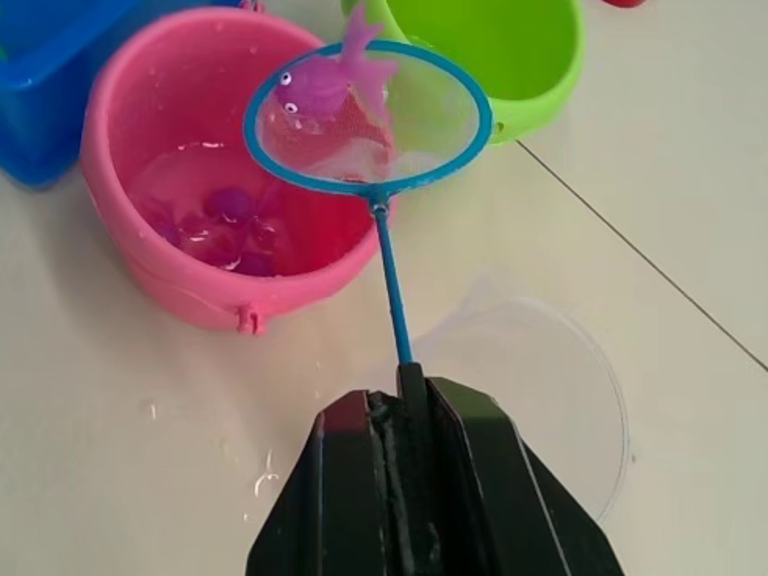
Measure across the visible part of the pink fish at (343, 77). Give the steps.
Real size ≈ 2.8 cm
Edges: (323, 55), (381, 119)
Apparent size = √((381 - 323)² + (119 - 55)²) = 86 px
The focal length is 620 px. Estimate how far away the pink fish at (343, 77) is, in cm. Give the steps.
Distance = focal length × real size / apparent size = 620 × 2.8 / 86 = 20.2 cm
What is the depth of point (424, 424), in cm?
8.3
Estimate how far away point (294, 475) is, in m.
0.072
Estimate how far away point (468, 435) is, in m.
0.070
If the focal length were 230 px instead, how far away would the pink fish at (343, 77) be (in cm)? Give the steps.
Distance = focal length × real size / apparent size = 230 × 2.8 / 86 = 7.5 cm
